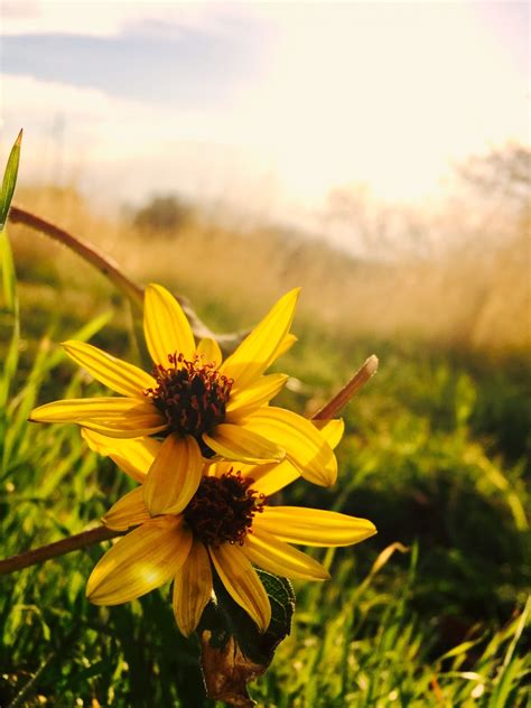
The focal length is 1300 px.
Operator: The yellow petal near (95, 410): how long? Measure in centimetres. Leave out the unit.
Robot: 2.7
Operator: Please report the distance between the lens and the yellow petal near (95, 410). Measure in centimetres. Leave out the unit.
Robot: 28.5
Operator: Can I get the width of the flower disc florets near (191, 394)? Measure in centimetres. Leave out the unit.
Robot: 1.9
